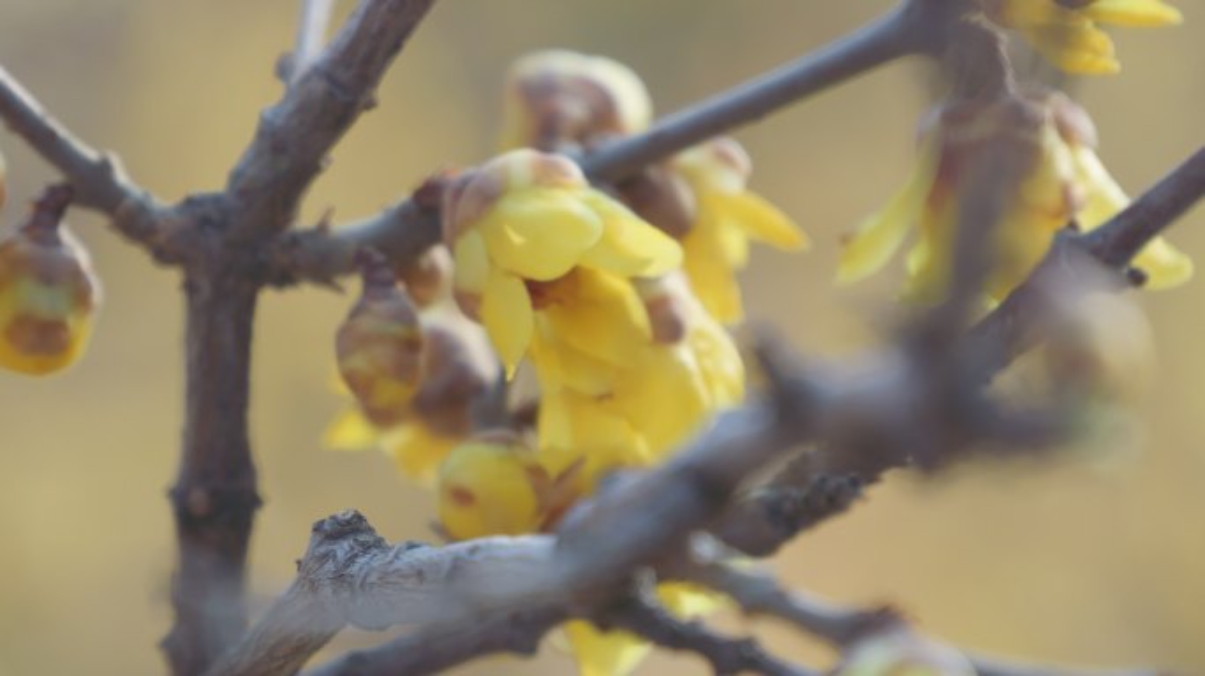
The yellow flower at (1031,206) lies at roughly twenty centimetres from the camera.
